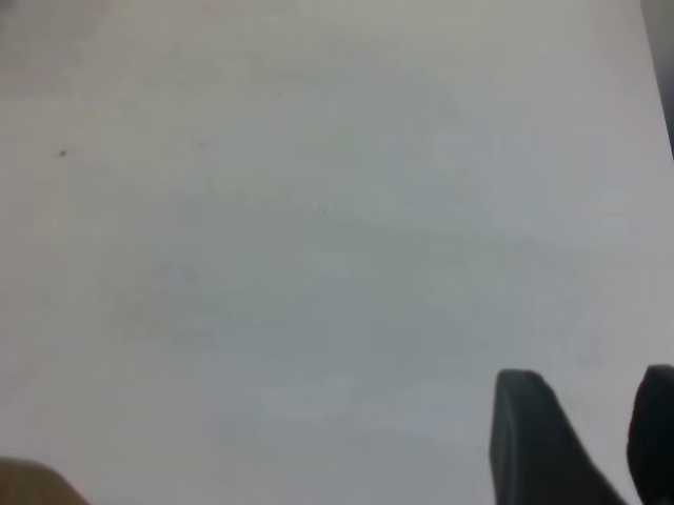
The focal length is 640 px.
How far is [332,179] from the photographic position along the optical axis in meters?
0.54

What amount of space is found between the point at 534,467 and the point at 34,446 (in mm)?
402

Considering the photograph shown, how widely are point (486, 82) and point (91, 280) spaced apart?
390mm

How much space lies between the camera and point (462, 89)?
595 millimetres

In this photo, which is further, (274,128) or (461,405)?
(274,128)

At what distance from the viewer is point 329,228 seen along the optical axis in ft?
1.67

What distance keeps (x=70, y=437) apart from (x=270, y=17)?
42.6 centimetres

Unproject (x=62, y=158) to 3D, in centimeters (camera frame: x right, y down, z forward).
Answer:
(-22.1, -8.2, 53.2)

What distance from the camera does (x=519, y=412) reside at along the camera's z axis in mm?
105

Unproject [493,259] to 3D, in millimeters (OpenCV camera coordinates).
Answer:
(127, 1, 502)

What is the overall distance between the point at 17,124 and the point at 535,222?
0.44m

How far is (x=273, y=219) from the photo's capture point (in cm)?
51.2

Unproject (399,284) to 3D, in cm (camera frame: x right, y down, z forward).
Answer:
(5.2, 2.0, 48.7)

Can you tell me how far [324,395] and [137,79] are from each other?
0.34m

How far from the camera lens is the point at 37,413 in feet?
1.39

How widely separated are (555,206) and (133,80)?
0.38m

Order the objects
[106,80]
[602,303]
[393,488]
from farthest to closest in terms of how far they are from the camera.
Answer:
[106,80], [602,303], [393,488]

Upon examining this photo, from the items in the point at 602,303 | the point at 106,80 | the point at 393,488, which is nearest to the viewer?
the point at 393,488

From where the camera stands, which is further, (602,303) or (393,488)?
(602,303)

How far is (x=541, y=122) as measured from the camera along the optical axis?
0.58 metres

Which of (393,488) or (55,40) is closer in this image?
(393,488)

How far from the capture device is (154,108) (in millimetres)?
564

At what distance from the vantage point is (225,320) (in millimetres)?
465
